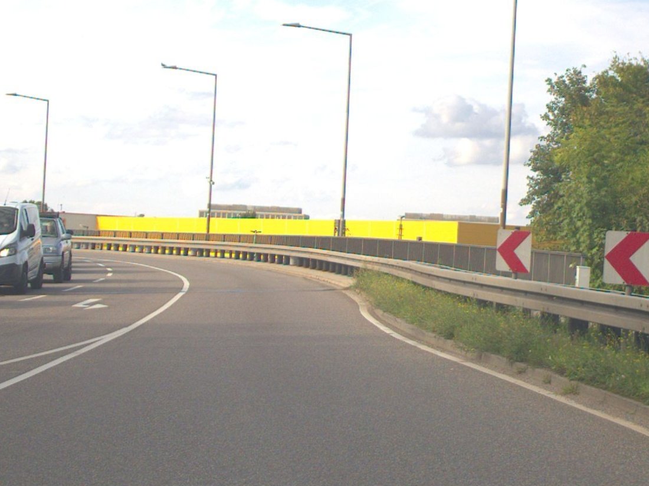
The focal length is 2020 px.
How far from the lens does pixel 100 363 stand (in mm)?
21147

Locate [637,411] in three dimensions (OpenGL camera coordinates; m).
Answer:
(2.48, -1.33, -15.99)

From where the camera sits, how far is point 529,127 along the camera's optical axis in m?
49.7

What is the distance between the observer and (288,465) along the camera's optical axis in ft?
40.8

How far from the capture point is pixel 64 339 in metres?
25.7

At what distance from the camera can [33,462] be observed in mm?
12499

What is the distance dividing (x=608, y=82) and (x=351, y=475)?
135ft

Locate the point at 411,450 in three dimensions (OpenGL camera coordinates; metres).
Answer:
(0.57, -1.37, -13.36)

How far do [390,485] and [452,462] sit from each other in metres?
1.30

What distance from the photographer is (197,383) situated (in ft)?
61.3

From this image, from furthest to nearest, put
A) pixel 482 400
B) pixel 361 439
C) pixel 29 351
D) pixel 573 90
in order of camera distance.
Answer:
1. pixel 573 90
2. pixel 29 351
3. pixel 482 400
4. pixel 361 439

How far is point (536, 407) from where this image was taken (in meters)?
16.4

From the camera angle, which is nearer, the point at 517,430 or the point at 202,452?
the point at 202,452

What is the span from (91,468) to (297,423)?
3051mm

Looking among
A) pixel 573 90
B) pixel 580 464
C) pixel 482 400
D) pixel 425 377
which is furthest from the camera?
pixel 573 90

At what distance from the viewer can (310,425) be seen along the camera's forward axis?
15062 mm

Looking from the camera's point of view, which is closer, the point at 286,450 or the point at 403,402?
the point at 286,450

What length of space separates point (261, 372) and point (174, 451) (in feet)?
23.5

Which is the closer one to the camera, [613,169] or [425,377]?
[425,377]

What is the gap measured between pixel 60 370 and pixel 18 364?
0.82 m

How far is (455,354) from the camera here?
22.9 meters

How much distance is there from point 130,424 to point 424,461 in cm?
302

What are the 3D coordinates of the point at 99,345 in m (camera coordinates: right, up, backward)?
(-2.71, -1.23, -24.31)
